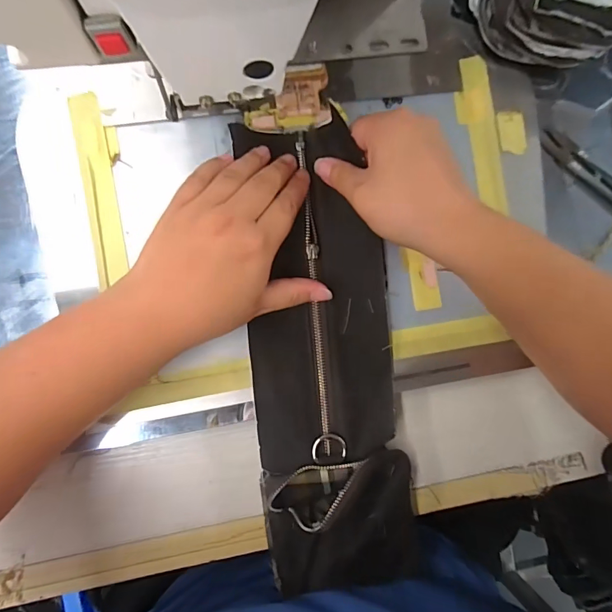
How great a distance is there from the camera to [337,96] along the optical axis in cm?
36.3

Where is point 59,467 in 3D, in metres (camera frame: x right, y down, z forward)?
(-0.204, 0.134, 0.343)

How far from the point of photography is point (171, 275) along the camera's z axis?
0.271 meters

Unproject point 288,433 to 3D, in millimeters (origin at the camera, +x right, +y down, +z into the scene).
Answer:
(-14, 104, 332)

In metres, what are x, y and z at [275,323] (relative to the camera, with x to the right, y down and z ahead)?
(-0.025, 0.015, 0.340)

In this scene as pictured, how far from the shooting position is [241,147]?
1.085 ft

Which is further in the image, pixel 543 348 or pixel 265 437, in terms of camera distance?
pixel 265 437

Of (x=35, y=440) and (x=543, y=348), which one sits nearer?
(x=35, y=440)

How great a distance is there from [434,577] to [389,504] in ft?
0.347

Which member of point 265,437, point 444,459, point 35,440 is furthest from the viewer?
point 444,459

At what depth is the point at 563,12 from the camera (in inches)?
13.02

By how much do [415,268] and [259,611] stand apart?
0.301m

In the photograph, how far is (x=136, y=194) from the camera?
34.2 centimetres

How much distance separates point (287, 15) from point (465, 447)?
1.168ft

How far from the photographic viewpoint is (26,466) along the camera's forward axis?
26.6 centimetres

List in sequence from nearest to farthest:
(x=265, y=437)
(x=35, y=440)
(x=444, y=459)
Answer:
1. (x=35, y=440)
2. (x=265, y=437)
3. (x=444, y=459)

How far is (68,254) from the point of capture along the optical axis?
0.337 meters

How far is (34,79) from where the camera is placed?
1.130ft

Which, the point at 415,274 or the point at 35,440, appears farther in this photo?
the point at 415,274

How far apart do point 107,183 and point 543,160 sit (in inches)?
15.02

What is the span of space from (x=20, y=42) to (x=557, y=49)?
1.291 ft

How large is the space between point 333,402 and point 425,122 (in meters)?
0.222

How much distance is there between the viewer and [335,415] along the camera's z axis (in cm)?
33.8
